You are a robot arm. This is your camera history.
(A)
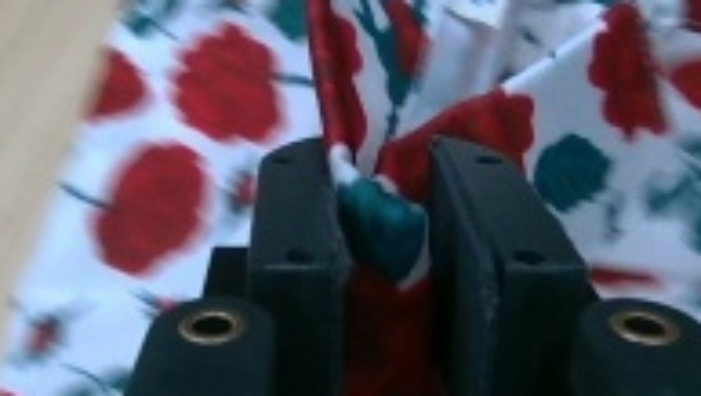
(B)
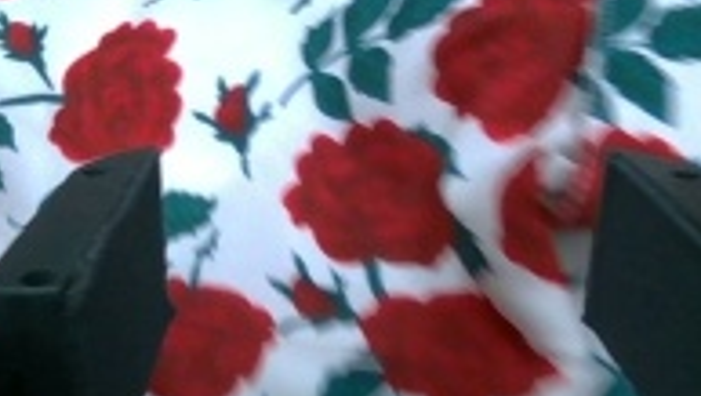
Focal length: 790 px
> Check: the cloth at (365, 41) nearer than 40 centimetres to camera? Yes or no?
Yes
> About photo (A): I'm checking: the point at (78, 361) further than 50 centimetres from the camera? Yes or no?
No
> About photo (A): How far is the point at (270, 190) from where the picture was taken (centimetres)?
The range from the camera to the point at (270, 190) is 9.9 centimetres.
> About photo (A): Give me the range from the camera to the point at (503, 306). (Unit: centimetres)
The distance between the camera and the point at (503, 306) comes out to 8.0 centimetres.
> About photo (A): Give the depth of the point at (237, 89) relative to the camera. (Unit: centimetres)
The distance between the lens and the point at (237, 89) is 23.4 centimetres.
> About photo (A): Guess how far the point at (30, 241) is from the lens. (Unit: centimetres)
Relative to the camera, the point at (30, 241) sits at a depth of 24.1 centimetres.
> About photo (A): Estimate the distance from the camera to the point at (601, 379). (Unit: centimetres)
The image puts the point at (601, 379) at a depth of 6.9 centimetres.
